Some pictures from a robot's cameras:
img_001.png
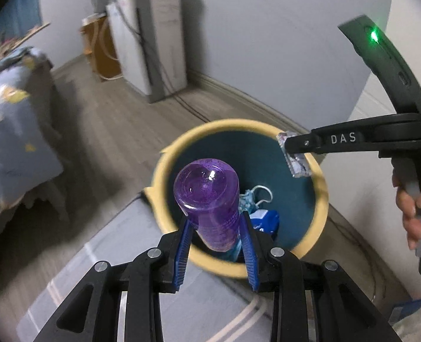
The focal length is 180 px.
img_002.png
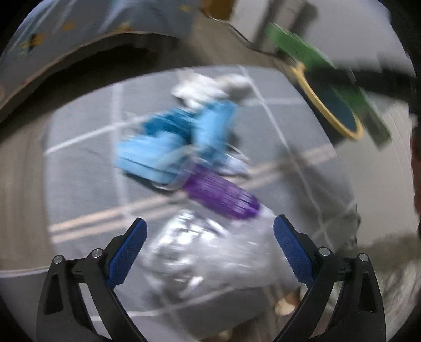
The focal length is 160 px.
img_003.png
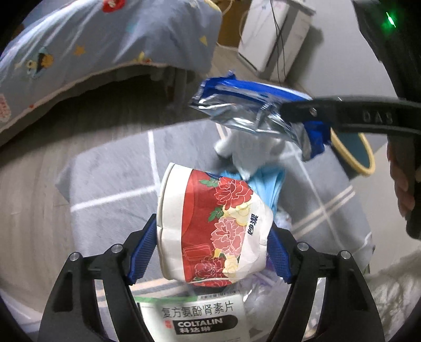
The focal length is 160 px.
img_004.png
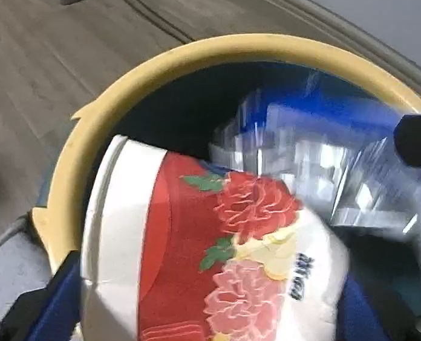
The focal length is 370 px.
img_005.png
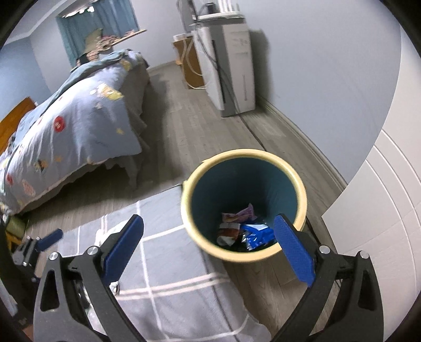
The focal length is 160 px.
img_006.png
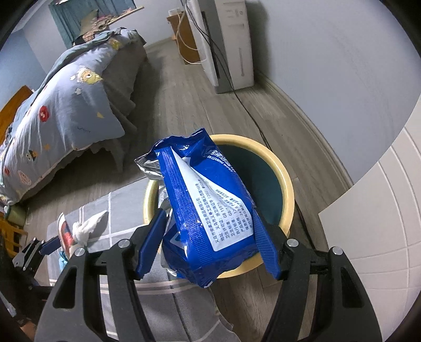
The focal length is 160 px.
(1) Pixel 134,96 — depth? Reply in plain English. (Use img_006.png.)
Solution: The z-distance from the camera to pixel 134,96 is 108.2 cm.
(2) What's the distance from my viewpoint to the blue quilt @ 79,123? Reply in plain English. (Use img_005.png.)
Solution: The blue quilt @ 79,123 is at a depth of 48.6 cm.
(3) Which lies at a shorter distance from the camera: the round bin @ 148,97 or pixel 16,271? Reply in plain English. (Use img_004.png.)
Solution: The nearer to the camera, of the round bin @ 148,97 and pixel 16,271, is pixel 16,271.
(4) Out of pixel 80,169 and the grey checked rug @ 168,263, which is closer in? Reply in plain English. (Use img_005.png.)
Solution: Comparing pixel 80,169 with the grey checked rug @ 168,263, the nearer to the camera is the grey checked rug @ 168,263.
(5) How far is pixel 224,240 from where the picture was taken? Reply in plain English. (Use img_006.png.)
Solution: The distance from the camera to pixel 224,240 is 9.4 cm.
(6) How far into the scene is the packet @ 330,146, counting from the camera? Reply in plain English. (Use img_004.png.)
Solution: The z-distance from the camera to the packet @ 330,146 is 15.7 cm.
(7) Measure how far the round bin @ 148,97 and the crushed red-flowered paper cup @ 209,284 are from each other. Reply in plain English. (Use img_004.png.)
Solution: Taking depth into account, the round bin @ 148,97 and the crushed red-flowered paper cup @ 209,284 are 16.9 cm apart.
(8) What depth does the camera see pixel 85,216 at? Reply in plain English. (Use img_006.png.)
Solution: The distance from the camera to pixel 85,216 is 33.5 cm.
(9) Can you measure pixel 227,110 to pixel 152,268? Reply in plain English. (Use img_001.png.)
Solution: The actual distance between pixel 227,110 and pixel 152,268 is close to 77.9 cm.
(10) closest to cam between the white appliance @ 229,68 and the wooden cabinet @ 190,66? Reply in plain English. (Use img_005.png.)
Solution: Comparing the white appliance @ 229,68 and the wooden cabinet @ 190,66, the smaller distance from the camera belongs to the white appliance.
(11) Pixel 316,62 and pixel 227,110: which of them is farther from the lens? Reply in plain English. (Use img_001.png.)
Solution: Of pixel 316,62 and pixel 227,110, the more remote from the camera is pixel 227,110.
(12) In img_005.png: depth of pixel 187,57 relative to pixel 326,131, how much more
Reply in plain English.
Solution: Seen from the camera, pixel 187,57 lies further off than pixel 326,131 by about 64.0 cm.
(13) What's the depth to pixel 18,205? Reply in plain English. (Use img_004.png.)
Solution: The distance between the lens and pixel 18,205 is 48.4 cm.
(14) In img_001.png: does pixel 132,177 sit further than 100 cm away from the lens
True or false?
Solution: False.
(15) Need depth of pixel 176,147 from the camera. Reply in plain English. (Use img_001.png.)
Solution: The estimated depth of pixel 176,147 from the camera is 28.6 cm.
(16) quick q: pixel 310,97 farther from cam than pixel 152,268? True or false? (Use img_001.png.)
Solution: True.
